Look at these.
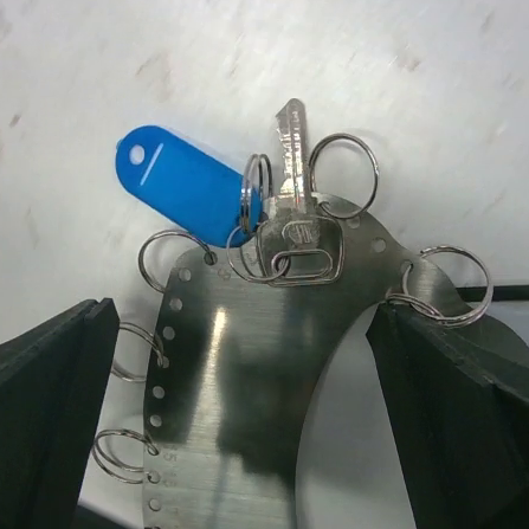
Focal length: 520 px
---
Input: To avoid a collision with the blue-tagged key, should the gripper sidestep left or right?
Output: right
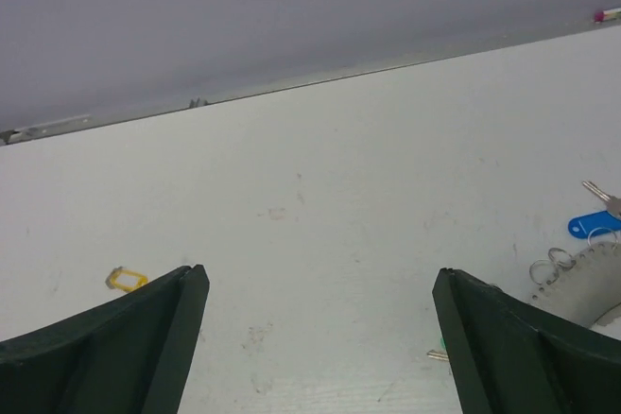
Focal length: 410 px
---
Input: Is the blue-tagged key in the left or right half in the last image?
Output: right
